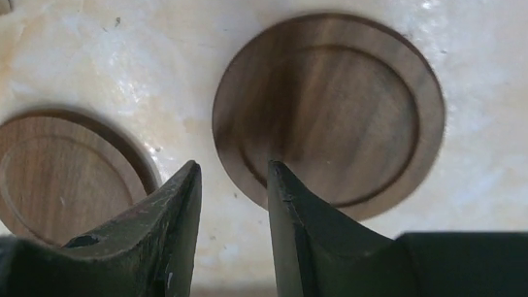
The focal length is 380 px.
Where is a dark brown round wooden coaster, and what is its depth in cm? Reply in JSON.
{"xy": [329, 95], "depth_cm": 14.4}
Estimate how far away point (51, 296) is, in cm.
3.9
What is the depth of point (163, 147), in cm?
17.1
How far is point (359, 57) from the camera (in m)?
0.137
